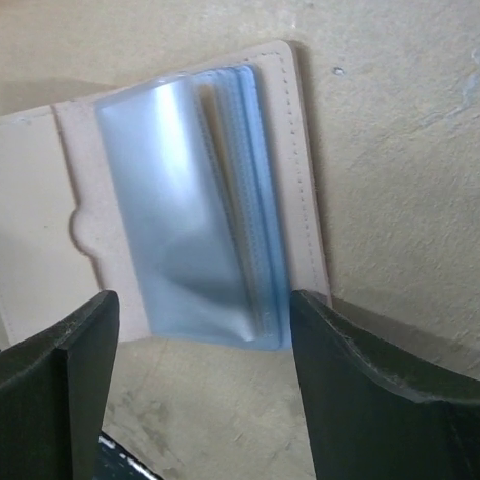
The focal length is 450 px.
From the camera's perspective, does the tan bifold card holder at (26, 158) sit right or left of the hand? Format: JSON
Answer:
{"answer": "left"}
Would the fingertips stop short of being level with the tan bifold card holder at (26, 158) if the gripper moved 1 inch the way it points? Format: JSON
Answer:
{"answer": true}
